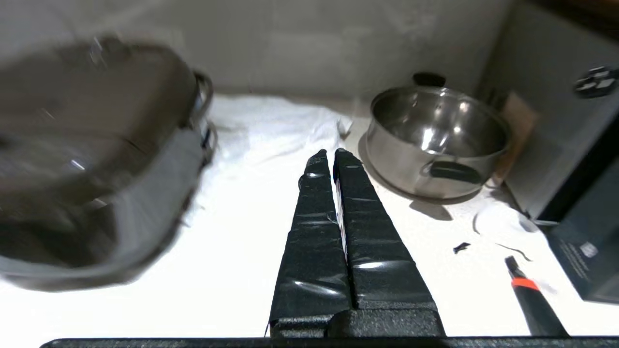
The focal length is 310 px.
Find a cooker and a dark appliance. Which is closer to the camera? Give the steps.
Cooker: at (96, 160), depth ≈ 30.7 cm
Dark appliance: at (581, 242), depth ≈ 40.9 cm
Compare the depths: 30.7 < 40.9
Closer to the camera: cooker
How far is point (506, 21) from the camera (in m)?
0.593
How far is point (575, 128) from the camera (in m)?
0.395
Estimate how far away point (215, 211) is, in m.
0.484
